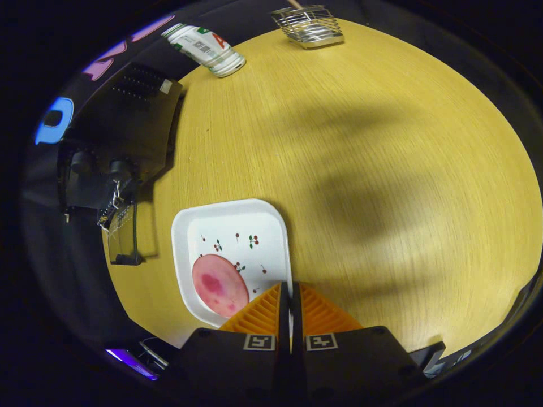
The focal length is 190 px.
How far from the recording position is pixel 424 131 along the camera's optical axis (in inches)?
4.56

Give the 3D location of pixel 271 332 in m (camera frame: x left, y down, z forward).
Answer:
(0.003, 0.076, 0.073)

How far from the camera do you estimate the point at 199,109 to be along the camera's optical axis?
0.257m

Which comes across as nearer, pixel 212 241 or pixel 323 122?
pixel 323 122

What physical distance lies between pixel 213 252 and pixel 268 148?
14.0cm

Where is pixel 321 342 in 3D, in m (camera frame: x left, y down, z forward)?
(-0.019, 0.068, 0.055)

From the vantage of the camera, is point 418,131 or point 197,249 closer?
point 418,131

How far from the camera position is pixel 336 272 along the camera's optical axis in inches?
5.40

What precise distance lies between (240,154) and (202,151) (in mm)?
69

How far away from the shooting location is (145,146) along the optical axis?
0.209m

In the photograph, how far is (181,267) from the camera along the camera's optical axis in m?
0.202

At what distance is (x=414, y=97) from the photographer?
0.120 m

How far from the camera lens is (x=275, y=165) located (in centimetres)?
17.6

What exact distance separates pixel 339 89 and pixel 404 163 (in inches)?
4.73

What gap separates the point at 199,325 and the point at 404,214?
0.303 metres

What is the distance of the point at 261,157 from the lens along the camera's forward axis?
7.27 inches

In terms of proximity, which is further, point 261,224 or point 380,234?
point 261,224
